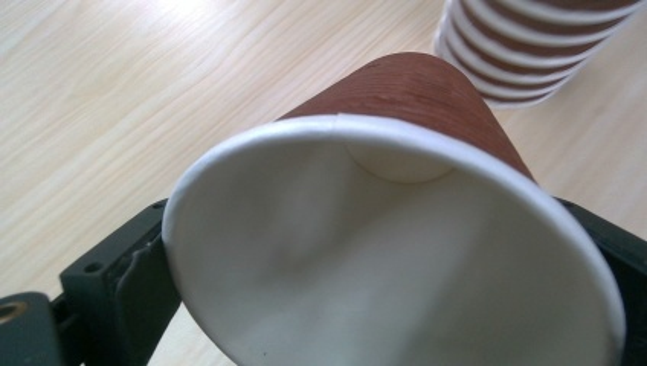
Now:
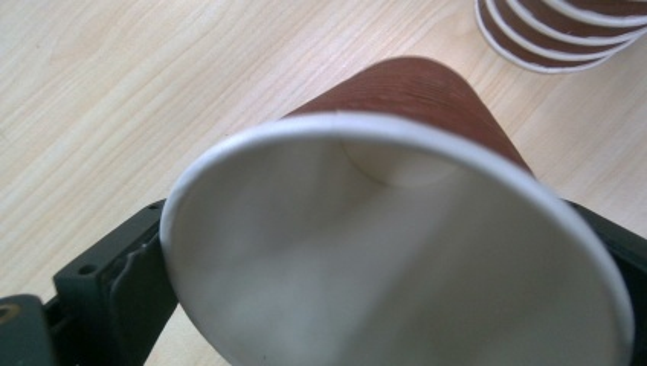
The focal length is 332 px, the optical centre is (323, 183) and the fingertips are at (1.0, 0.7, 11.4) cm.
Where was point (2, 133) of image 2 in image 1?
[18, 157]
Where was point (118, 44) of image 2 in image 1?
[129, 85]
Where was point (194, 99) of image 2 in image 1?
[191, 130]
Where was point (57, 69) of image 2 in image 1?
[74, 105]
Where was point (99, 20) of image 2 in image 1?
[116, 66]
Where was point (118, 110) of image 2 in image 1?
[123, 139]
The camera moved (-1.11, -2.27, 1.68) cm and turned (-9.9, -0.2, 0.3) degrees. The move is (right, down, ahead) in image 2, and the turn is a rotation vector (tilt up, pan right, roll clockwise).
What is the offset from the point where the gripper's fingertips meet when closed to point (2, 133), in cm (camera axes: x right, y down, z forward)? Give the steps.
Same point in image 1: (18, 157)
Lens distortion: small
With the camera's turn undone = (18, 157) rotated by (9.9, 0.2, -0.3) degrees = (11, 100)
Parallax in y = 100 − 133 = -33 px
Pixels from centre = 100 − 183 = -83 px
Depth = (focal length × move down − pixels from centre × move ahead) ÷ parallax = (332 × (-2.27) − (-83) × 1.68) ÷ (-33) = (-753.64 − (-139.44)) ÷ (-33) = -614.2 ÷ (-33) = 18.6 cm
Right of the camera ≈ -18.2 cm
Down from the camera ≈ -2.8 cm
Offset = (right, down, depth) − fingertips = (-18.2, -2.8, 18.6) − (1.0, 0.7, 11.4) = (-19.2, -3.5, 7.2) cm
Between the fingers? no
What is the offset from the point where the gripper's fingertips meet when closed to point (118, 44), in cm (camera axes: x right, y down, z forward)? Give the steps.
Same point in image 1: (129, 85)
Lens distortion: small
With the camera's turn undone = (129, 85) rotated by (9.9, 0.2, -0.3) degrees = (116, 20)
Parallax in y = 20 − 44 = -24 px
Pixels from centre = 20 − 183 = -163 px
Depth = (focal length × move down − pixels from centre × move ahead) ÷ parallax = (332 × (-2.27) − (-163) × 1.68) ÷ (-24) = (-753.64 − (-273.84)) ÷ (-24) = -479.8 ÷ (-24) = 20.0 cm
Right of the camera ≈ -12.5 cm
Down from the camera ≈ -8.4 cm
Offset = (right, down, depth) − fingertips = (-12.5, -8.4, 20.0) − (1.0, 0.7, 11.4) = (-13.5, -9.1, 8.6) cm
Between the fingers? no
